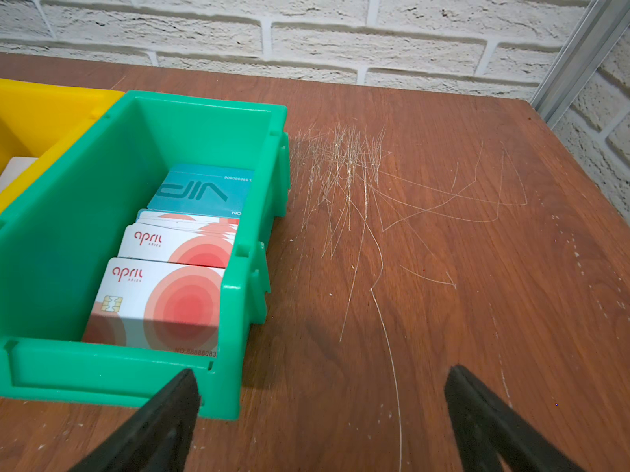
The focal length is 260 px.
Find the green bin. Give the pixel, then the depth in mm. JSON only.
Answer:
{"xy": [102, 376], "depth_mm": 120}

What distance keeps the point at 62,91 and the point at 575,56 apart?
576 mm

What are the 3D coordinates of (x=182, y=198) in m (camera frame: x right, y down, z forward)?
(-0.105, -0.028, 0.215)

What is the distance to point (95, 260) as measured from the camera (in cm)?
17.0

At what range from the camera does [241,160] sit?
0.231m

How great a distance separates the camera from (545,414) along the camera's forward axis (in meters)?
0.153

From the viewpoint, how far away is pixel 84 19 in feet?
1.245

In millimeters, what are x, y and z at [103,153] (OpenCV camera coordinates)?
(-134, -49, 175)

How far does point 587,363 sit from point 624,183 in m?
0.270

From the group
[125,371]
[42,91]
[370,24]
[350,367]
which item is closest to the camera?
[125,371]

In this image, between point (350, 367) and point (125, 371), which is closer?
point (125, 371)

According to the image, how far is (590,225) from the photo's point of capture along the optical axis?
9.52 inches

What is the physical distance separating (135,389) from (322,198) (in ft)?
0.614

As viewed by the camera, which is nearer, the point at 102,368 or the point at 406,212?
the point at 102,368

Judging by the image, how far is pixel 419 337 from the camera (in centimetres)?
18.0

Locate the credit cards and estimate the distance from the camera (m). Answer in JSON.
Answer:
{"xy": [163, 302], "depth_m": 0.160}

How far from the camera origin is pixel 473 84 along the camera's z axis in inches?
15.48

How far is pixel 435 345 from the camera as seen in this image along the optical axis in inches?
6.97

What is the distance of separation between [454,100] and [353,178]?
23.8cm
